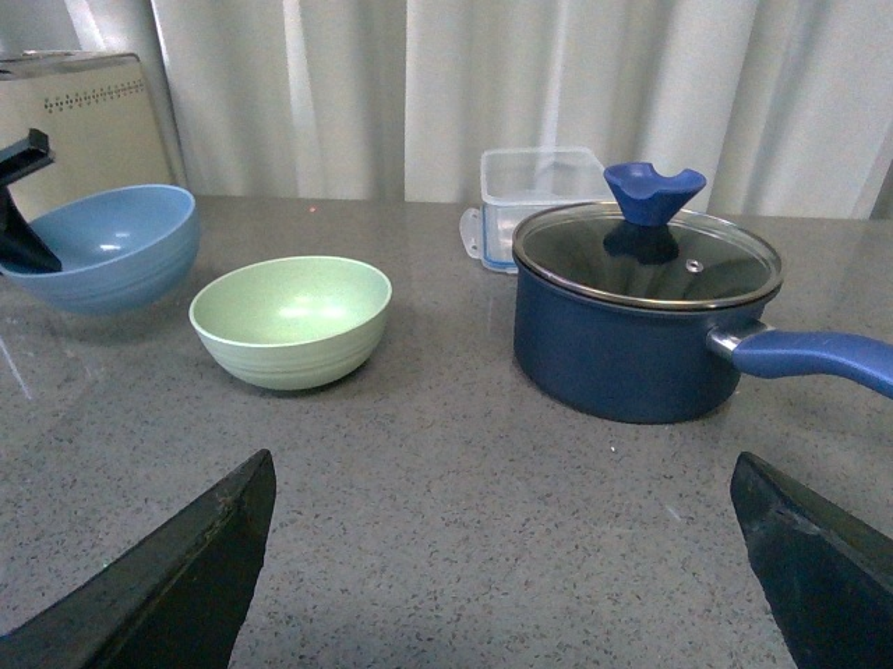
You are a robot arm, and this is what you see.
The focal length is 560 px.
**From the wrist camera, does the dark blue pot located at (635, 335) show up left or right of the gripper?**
The dark blue pot located at (635, 335) is positioned to the gripper's right.

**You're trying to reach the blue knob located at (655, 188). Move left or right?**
To reach the blue knob located at (655, 188), the hand has to go right.

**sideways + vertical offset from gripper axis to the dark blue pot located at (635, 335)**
Aligning the claw with the dark blue pot located at (635, 335) in the gripper's own frame takes 0.099 m right and 0.087 m down.

